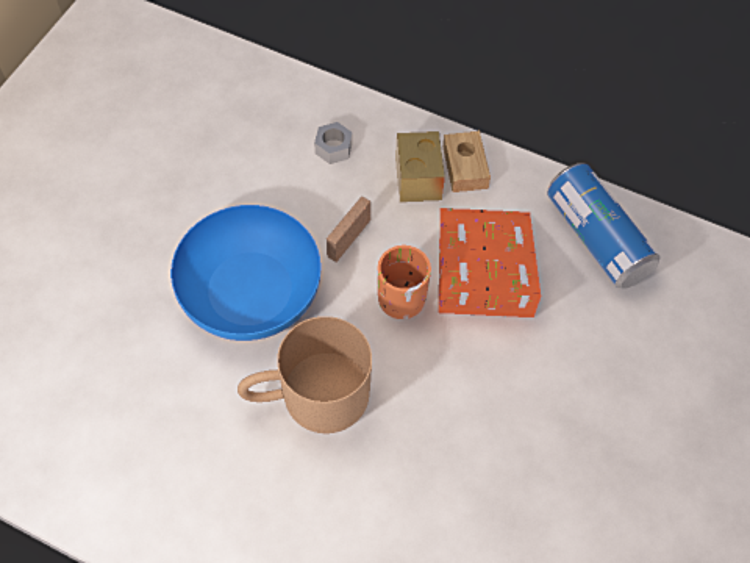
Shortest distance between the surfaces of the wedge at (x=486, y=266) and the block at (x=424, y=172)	0.009 m
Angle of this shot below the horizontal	61 degrees
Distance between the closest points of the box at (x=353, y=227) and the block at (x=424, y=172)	0.039 m
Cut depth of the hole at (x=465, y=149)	0.017 m
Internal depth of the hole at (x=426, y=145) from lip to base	0.005 m
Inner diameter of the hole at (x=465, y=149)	0.020 m
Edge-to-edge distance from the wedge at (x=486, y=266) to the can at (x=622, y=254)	0.025 m
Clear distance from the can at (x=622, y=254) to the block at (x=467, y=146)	0.062 m
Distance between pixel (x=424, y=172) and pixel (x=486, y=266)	0.123 m
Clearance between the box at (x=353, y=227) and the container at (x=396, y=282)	0.053 m
